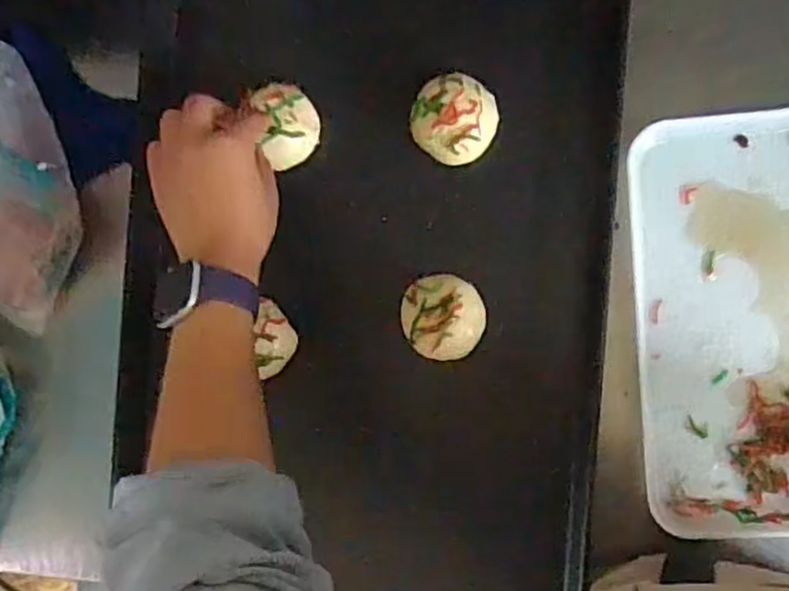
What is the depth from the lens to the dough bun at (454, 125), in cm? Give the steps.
Edges: (456, 71), (456, 167)
Actual size parallel to the image plane ≈ 7.6 cm
Size in pixels = 167 - 71 = 96 px
Focal length ≈ 710 px
Depth = focal length * actual size / size in pixels = 710 * 7.6 / 96 = 56.2 cm
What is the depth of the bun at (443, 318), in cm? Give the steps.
Edges: (443, 273), (443, 362)
Actual size parallel to the image plane ≈ 7.0 cm
Size in pixels = 362 - 273 = 89 px
Depth = focal length * actual size / size in pixels = 710 * 7.0 / 89 = 55.8 cm
